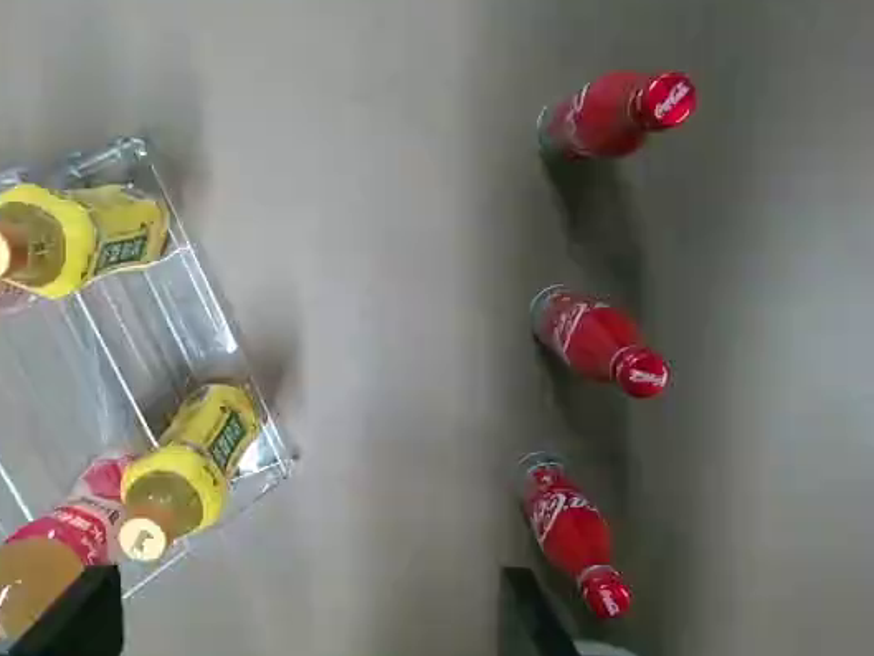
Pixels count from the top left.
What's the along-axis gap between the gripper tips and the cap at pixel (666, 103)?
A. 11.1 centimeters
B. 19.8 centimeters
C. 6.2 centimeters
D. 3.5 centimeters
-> B
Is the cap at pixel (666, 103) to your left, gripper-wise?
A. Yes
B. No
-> B
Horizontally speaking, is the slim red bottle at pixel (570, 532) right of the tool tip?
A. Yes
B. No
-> A
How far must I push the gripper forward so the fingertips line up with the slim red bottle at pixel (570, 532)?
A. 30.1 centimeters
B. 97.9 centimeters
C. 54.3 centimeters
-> A
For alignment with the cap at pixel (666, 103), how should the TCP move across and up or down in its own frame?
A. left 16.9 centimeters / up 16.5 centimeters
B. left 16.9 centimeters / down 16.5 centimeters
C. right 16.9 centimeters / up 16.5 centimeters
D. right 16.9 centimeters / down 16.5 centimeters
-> C
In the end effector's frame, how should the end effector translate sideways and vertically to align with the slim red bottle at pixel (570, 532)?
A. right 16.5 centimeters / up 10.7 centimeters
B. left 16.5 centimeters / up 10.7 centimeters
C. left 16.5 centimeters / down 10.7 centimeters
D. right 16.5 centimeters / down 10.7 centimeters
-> D
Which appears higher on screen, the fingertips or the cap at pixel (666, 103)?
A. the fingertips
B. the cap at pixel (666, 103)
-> B
